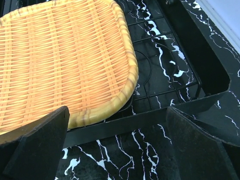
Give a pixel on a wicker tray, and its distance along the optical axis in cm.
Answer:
(53, 53), 22.1 cm

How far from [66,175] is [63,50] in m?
0.154

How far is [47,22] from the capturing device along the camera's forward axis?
9.43 inches

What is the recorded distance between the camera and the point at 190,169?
0.101 meters

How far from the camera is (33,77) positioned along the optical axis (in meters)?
0.205

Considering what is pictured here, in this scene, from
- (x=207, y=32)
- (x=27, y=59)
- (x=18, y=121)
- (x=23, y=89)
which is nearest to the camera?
(x=18, y=121)

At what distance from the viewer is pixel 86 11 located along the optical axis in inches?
9.32

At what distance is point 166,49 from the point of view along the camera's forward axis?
264 mm

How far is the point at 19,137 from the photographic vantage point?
8.1 cm

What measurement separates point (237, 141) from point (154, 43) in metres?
0.217

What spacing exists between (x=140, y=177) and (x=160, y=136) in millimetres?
52

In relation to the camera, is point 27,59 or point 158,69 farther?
point 158,69

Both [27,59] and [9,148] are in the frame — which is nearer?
[9,148]

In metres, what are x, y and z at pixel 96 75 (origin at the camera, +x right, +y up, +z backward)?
(-0.026, 0.017, -0.191)

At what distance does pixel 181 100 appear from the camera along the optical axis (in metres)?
0.223

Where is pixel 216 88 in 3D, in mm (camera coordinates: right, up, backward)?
(102, 1, -176)

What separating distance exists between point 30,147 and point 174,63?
0.220 meters

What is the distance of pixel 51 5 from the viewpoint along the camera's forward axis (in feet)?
0.803
